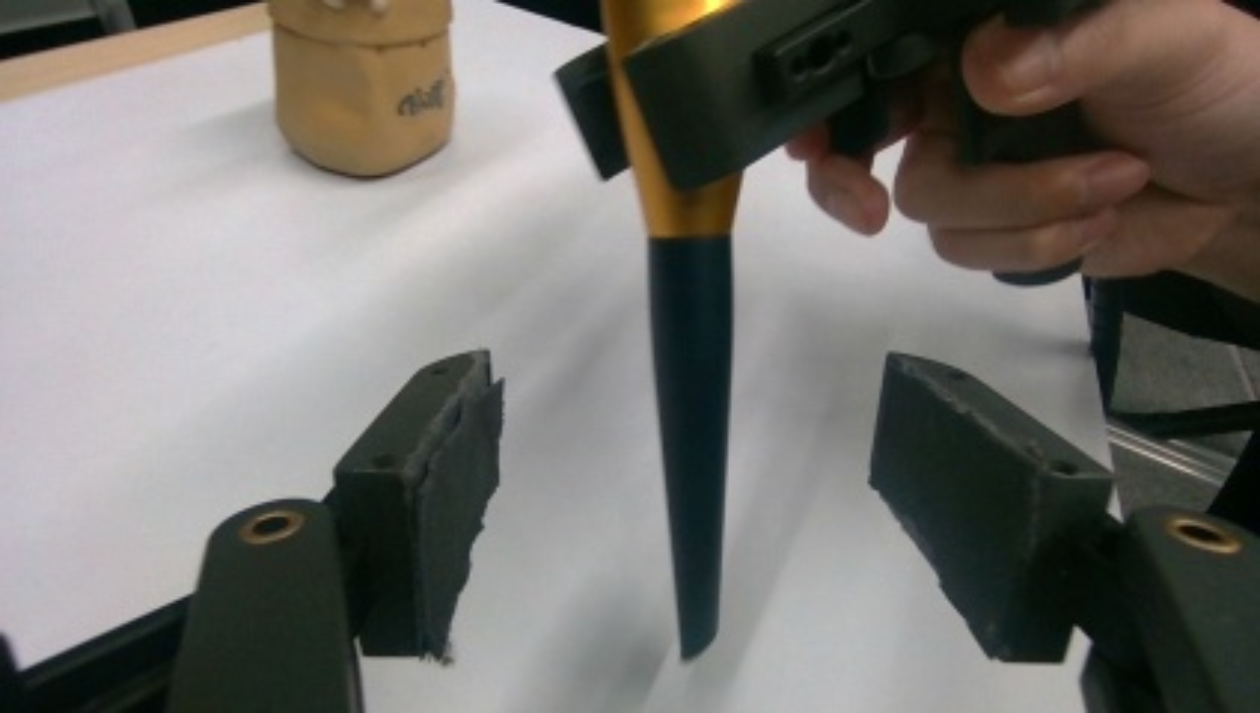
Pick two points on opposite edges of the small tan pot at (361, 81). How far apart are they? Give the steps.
Real span ≈ 7.6 cm
Opposite edges: (274, 89), (453, 89)
Apparent span = 453 − 274 = 179 px
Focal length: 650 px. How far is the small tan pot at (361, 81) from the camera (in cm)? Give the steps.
Distance = focal length × real span / apparent span = 650 × 7.6 / 179 = 27.6 cm
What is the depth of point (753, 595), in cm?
18.3
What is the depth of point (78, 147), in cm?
28.2
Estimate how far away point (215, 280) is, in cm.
23.7
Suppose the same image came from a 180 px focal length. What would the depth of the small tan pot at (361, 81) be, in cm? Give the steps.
Distance = focal length × real span / apparent span = 180 × 7.6 / 179 = 7.6 cm
